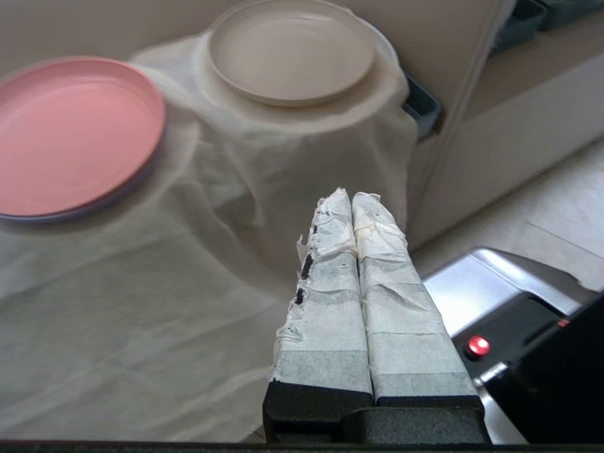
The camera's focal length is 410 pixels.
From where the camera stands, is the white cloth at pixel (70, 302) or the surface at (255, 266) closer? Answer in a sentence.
In the depth comparison of the white cloth at pixel (70, 302) and the surface at (255, 266), the closer one is the white cloth at pixel (70, 302).
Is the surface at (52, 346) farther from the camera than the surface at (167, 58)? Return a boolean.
false
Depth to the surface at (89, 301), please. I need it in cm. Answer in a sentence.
Along the camera's viewing axis, the surface at (89, 301) is 36.5 centimeters out.
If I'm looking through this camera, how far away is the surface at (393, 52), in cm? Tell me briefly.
The surface at (393, 52) sits 51.1 centimeters from the camera.
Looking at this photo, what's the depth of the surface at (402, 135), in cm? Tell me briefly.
The camera depth at the surface at (402, 135) is 48.5 centimeters.
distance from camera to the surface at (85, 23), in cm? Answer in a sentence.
The surface at (85, 23) lies at roughly 55.1 centimeters from the camera.
